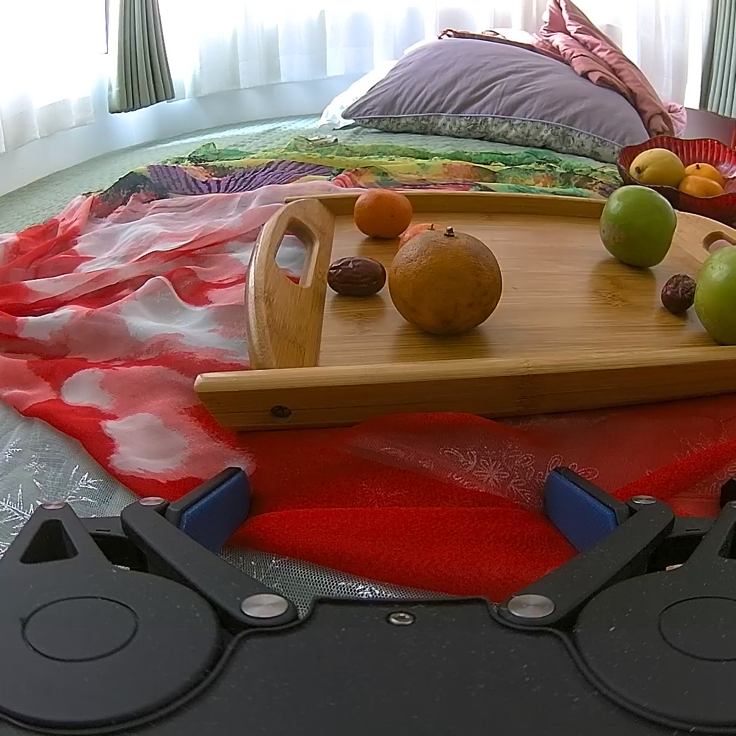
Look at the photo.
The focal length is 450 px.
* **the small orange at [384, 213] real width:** 1.6 inches
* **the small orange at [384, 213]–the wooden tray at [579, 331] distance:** 6.1 inches
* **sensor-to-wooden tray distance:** 8.5 inches
